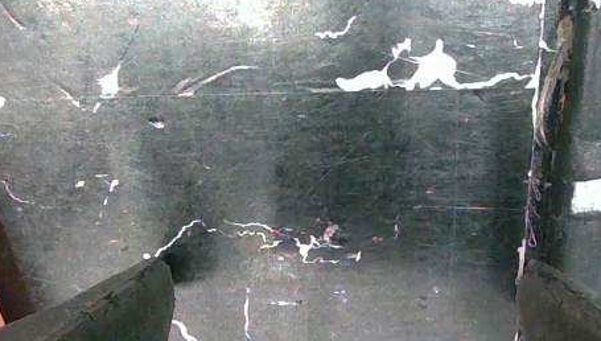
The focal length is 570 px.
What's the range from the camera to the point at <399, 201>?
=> around 5.4 inches
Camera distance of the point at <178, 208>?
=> around 5.7 inches
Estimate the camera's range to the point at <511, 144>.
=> around 5.1 inches
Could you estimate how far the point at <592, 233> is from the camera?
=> around 5.4 inches
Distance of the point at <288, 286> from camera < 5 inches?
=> nope
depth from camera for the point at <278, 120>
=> around 5.3 inches
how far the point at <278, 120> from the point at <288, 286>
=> around 1.8 inches
